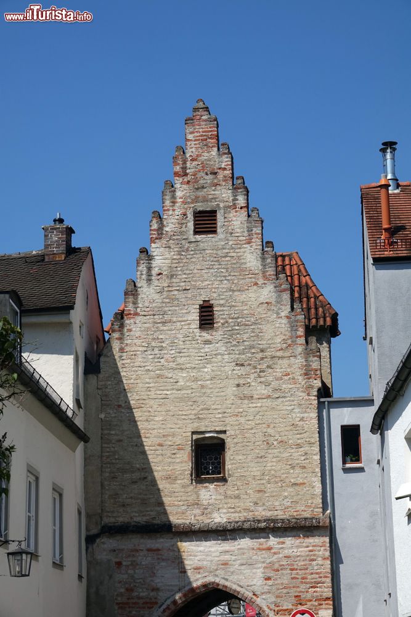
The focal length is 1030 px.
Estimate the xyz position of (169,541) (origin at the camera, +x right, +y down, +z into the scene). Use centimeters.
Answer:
(-82, 532, 2359)

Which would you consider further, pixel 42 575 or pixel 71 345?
pixel 71 345

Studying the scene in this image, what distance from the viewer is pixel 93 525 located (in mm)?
23891

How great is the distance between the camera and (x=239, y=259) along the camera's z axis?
83.2 feet

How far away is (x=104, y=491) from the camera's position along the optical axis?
24.1 meters

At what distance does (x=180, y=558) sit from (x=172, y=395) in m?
3.79

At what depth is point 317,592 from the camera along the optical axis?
22.9 meters

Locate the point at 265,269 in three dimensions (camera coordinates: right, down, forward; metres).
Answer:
(1.46, -0.94, 25.23)

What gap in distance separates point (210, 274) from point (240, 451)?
14.5 feet

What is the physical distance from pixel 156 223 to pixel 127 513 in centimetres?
717

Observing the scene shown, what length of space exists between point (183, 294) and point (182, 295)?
1.3 inches

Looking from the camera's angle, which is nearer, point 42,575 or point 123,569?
point 42,575

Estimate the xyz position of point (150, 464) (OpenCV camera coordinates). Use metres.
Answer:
(-1.28, 3.66, 24.14)

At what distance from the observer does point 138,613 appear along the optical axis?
23.2 m

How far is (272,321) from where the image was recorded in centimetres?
2477

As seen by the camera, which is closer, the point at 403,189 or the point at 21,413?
the point at 21,413

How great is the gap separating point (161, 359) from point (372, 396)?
5112 mm

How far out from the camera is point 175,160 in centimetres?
2627

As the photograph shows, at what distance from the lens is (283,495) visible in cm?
2353

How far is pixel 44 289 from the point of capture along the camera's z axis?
78.5 ft

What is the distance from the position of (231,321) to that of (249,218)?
106 inches
